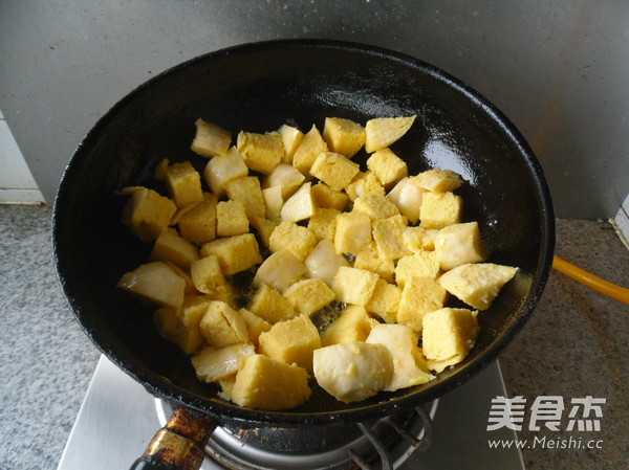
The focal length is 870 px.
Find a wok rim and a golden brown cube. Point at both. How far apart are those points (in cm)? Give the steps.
Wok rim: pixel (317, 416), depth ≈ 47.3 cm
Golden brown cube: pixel (269, 384), depth ≈ 51.9 cm
Offset in the image plane ≈ 3.0 cm
Depth offset = 51.9 - 47.3 = 4.6 cm
Straight-line distance = √(offset in the image plane² + depth offset²) = √(3.0² + 4.6²) = 5.5 cm
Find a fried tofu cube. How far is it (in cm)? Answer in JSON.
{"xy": [477, 283], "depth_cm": 57.0}
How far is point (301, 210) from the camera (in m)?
0.636
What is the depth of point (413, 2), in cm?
62.1
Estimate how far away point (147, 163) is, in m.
0.628
